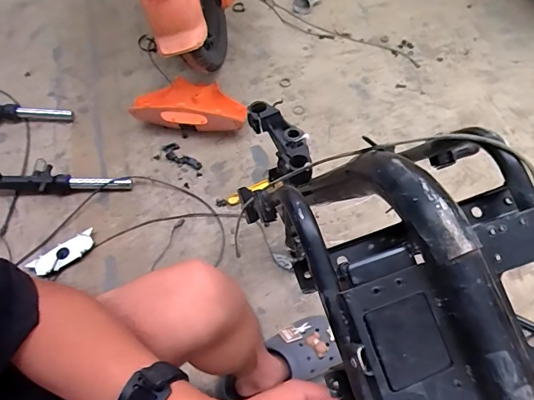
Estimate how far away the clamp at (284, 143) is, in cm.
63.8
